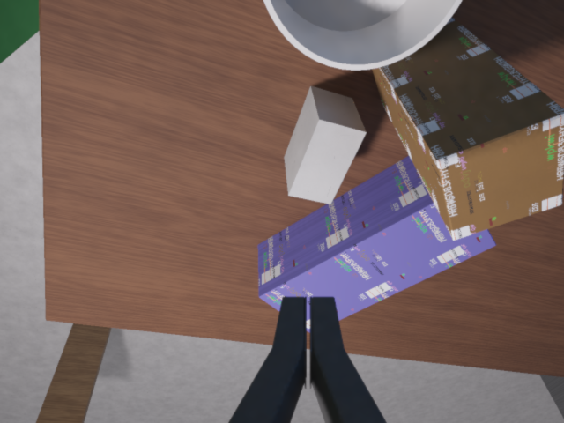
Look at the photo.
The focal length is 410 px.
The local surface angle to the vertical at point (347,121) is 0°.
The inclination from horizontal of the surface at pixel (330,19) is 0°.
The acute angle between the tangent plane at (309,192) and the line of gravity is 90°.
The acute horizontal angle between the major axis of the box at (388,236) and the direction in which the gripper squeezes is 35°.
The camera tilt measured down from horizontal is 49°.
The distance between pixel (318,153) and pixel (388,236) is 0.105 meters.
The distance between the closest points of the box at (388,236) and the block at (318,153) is 0.043 meters.
